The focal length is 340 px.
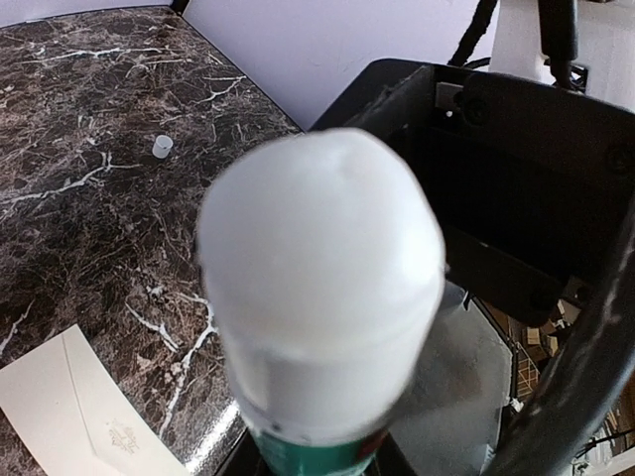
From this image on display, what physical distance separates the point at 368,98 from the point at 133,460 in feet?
1.07

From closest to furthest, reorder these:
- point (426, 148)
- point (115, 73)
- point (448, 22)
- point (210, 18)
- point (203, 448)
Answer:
point (426, 148) → point (203, 448) → point (115, 73) → point (448, 22) → point (210, 18)

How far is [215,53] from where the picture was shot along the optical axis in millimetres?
636

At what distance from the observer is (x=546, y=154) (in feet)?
0.23

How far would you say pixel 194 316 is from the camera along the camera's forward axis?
13.73 inches

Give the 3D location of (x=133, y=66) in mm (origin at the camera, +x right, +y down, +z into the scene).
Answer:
(-296, -290, 471)

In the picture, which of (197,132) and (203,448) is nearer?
(203,448)

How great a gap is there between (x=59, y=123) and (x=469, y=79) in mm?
467

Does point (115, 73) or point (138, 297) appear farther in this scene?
point (115, 73)

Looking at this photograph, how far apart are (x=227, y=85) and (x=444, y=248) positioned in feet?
2.00

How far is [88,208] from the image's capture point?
32.7cm

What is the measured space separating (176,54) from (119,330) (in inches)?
20.58

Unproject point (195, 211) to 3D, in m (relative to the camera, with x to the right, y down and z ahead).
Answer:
(-0.144, -0.035, 0.419)

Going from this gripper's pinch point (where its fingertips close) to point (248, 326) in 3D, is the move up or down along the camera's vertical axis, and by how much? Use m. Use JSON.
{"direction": "up", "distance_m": 0.042}

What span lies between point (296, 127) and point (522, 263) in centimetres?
62.8

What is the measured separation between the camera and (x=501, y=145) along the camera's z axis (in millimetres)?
79

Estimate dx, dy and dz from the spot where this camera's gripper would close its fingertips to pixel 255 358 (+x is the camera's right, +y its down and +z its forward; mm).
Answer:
(-10, -36, -44)

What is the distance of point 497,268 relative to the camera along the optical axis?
0.09 m

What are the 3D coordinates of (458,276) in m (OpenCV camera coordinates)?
(0.049, 0.012, 0.104)

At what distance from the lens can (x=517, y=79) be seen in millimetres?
69

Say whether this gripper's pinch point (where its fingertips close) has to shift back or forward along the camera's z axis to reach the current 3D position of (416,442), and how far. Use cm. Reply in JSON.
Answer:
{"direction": "back", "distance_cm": 2.4}

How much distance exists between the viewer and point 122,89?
43.5 cm

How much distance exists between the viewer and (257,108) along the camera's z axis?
24.34 inches

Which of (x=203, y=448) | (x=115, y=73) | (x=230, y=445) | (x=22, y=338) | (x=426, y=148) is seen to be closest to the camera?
(x=230, y=445)

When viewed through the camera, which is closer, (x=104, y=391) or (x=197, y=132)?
(x=104, y=391)

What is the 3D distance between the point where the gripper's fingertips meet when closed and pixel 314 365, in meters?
0.06

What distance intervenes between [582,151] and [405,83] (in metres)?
0.05
